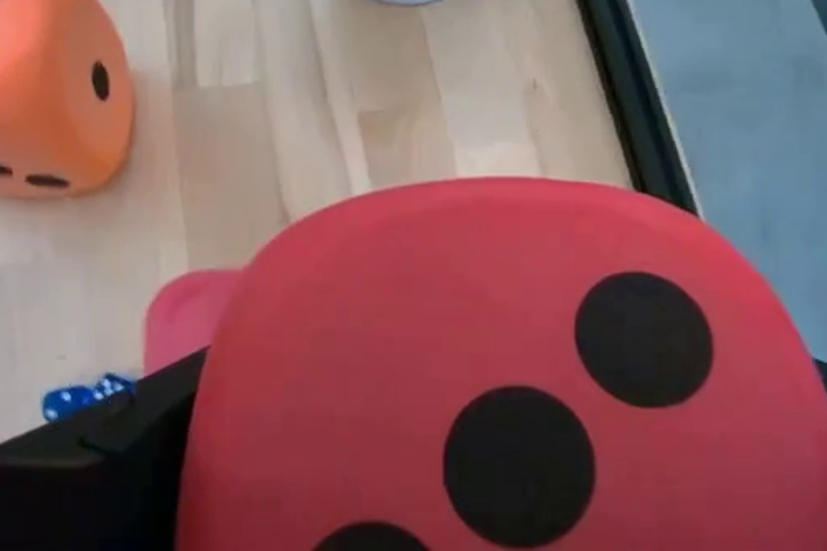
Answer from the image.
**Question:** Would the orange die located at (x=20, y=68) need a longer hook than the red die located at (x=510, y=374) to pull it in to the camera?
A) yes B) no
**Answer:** A

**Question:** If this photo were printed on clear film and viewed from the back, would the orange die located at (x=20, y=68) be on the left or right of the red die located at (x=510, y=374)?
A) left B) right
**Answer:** B

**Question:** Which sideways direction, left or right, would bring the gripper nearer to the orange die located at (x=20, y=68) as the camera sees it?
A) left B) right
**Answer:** A

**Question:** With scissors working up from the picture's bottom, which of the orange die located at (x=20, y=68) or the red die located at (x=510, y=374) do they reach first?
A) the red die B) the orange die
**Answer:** A

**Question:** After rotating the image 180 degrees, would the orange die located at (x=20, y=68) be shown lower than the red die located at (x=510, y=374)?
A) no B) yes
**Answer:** B

